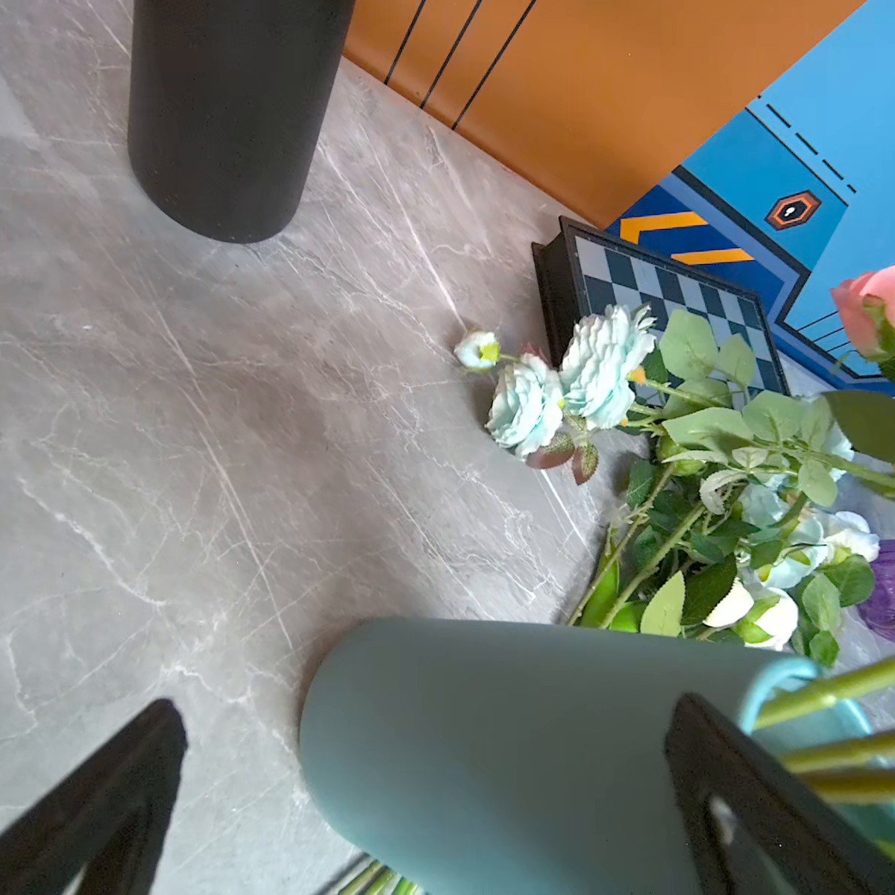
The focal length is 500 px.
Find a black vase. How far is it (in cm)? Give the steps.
Position in the image: (224, 115)
Edges: (128, 113), (322, 123)
Size in pixels = sqrt((322 - 128)^2 + (123 - 113)^2) = 194 px
True size: about 10.0 cm
Depth = focal length * true size / size in pixels = 500 * 10.0 / 194 = 25.8 cm
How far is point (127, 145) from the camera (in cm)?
28.9
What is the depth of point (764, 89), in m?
0.424
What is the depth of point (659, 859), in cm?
9.7
